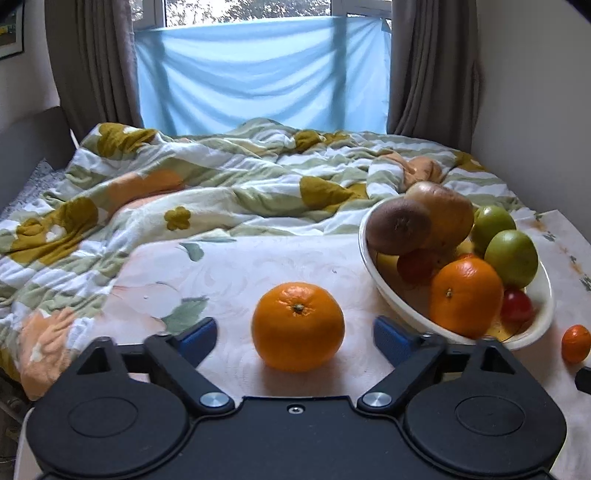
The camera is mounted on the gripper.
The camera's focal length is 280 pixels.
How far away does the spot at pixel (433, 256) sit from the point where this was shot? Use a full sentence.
Measured from the camera, the spot at pixel (433, 256) is 0.215 m away.
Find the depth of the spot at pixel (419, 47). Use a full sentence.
In this image, the depth of the spot at pixel (419, 47) is roughly 0.884 m.
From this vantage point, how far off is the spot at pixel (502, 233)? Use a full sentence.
The camera is separated from the spot at pixel (502, 233) by 0.186 m.
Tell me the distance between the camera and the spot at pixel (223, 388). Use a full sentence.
Seen from the camera, the spot at pixel (223, 388) lies at a depth of 0.160 m.
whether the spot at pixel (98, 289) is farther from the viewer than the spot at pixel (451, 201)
Yes.
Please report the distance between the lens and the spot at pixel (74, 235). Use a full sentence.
Relative to the camera, the spot at pixel (74, 235) sits at a depth of 0.605 m.
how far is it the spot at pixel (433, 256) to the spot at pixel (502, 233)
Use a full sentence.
The 3D distance between the spot at pixel (433, 256) and the spot at pixel (502, 233) comes to 0.068 m.
